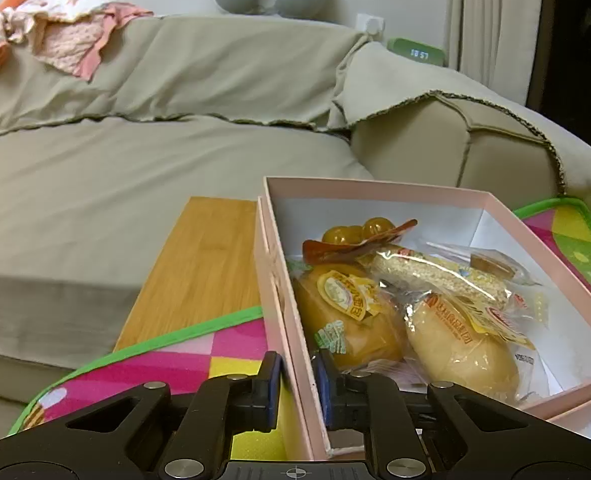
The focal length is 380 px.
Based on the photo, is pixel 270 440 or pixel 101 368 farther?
pixel 101 368

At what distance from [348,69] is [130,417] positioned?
0.831 m

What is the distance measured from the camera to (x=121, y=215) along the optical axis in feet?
1.544

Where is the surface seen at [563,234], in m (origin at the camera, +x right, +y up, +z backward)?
(0.346, 0.014, -0.398)

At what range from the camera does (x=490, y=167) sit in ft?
1.191

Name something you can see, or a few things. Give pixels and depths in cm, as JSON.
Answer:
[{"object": "wooden table", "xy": [201, 272], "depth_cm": 27.9}, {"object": "pink box", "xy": [287, 307], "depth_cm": 15.1}, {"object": "beige sofa", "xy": [92, 178], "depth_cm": 54.2}]

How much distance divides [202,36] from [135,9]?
0.227 m

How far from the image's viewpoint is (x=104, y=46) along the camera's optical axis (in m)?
0.769

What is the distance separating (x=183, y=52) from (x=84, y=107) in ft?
0.970

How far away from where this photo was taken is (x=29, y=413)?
0.150 meters

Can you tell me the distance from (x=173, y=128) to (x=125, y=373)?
66.1 centimetres

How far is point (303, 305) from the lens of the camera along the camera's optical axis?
0.199 metres

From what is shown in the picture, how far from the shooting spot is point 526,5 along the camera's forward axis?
1.845 ft

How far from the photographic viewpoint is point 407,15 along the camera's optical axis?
98.6 cm

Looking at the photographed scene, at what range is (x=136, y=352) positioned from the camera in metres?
0.198

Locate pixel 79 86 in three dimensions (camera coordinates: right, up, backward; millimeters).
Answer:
(-554, 407, -800)

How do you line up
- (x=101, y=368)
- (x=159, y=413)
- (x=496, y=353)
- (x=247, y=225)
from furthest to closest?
(x=247, y=225) → (x=101, y=368) → (x=496, y=353) → (x=159, y=413)
